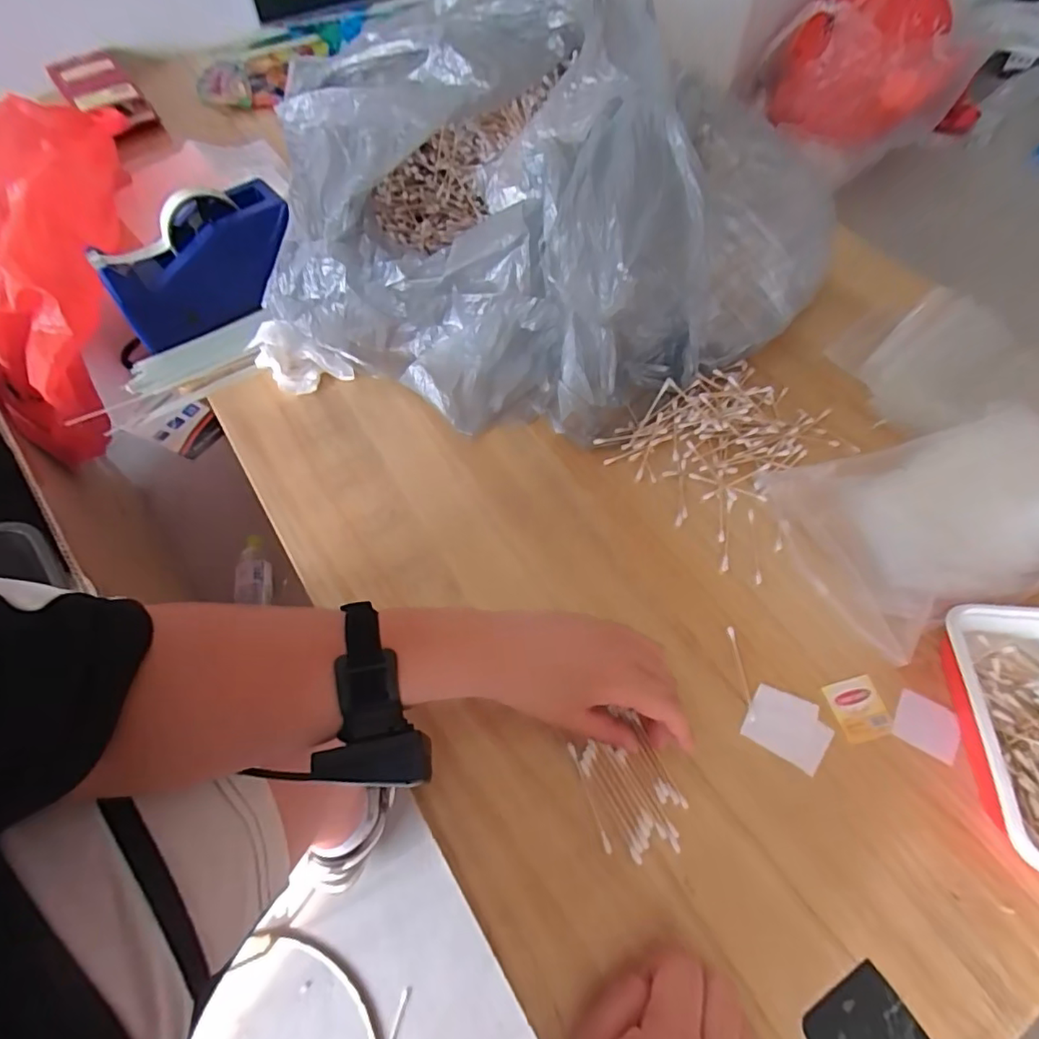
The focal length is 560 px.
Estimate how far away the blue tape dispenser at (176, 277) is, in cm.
60.7
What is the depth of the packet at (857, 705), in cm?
42.1
